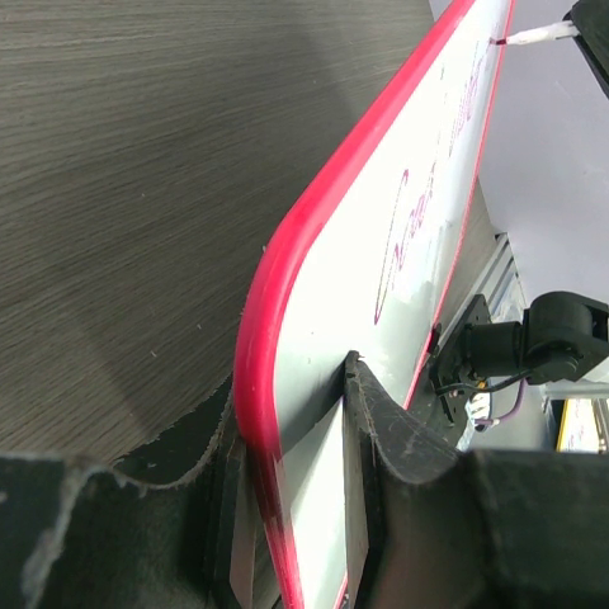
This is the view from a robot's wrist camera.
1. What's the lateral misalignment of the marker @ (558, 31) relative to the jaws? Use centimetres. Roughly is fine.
17 right
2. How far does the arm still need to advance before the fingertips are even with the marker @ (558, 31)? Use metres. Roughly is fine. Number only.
0.26
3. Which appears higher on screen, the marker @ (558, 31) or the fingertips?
the marker @ (558, 31)
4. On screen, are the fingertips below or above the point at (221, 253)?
below
